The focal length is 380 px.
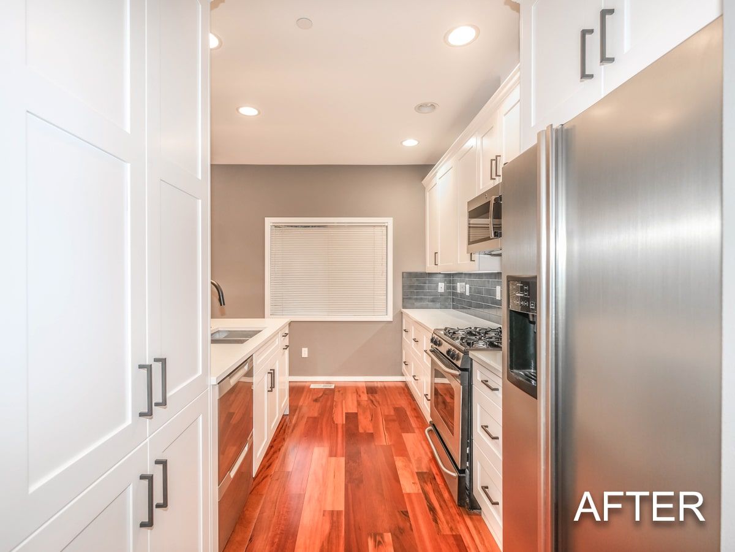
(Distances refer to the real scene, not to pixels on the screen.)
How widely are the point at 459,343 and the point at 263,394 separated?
134 cm

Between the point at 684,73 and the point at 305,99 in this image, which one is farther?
the point at 305,99

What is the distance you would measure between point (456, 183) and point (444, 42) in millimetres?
1268

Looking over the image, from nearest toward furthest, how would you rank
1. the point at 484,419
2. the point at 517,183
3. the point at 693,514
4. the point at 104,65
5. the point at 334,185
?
the point at 693,514, the point at 104,65, the point at 517,183, the point at 484,419, the point at 334,185

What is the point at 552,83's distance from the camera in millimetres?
1241

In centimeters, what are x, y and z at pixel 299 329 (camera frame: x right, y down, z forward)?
(-85, 66, 468)

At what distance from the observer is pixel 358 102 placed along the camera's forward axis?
289cm

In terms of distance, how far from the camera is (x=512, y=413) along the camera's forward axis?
139 cm

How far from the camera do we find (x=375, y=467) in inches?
102

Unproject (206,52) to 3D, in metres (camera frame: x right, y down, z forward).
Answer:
(-0.64, -0.89, 1.50)

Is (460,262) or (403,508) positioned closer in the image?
(403,508)

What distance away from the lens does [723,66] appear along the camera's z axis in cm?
59

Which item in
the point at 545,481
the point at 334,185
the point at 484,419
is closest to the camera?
the point at 545,481

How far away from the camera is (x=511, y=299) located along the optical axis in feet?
4.50

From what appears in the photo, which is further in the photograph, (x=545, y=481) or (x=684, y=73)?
(x=545, y=481)

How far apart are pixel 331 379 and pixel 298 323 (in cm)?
81

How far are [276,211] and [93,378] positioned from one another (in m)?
4.01

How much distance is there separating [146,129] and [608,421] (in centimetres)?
139

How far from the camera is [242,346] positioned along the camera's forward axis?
2.20 metres

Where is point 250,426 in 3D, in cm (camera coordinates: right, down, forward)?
(-68, 88, 219)

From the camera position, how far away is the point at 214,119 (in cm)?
323

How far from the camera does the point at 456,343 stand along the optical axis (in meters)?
2.28

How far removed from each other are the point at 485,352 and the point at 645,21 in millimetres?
1573
